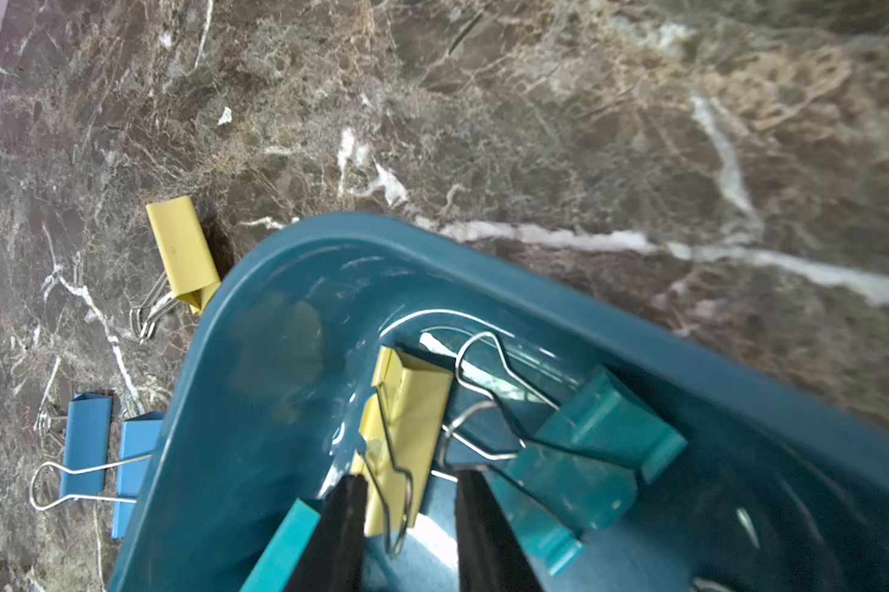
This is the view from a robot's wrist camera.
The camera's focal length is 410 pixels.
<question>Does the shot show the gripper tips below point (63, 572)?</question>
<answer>no</answer>
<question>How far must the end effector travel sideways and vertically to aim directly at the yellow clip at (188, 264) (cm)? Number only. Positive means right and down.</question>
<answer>-10, 0</answer>
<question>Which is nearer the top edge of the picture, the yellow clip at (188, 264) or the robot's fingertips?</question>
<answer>the yellow clip at (188, 264)</answer>
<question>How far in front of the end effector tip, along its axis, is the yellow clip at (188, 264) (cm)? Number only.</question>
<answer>11</answer>
